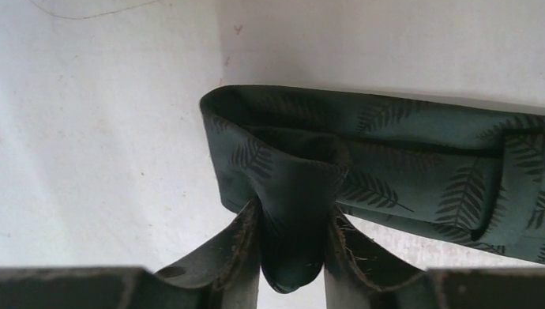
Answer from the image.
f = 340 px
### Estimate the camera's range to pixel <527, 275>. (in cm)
3 centimeters

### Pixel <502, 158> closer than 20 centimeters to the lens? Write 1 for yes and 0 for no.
1

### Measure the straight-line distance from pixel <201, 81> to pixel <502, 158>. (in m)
0.14 meters

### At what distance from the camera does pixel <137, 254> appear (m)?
0.24 meters

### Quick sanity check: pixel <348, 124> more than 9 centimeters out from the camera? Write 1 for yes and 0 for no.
1

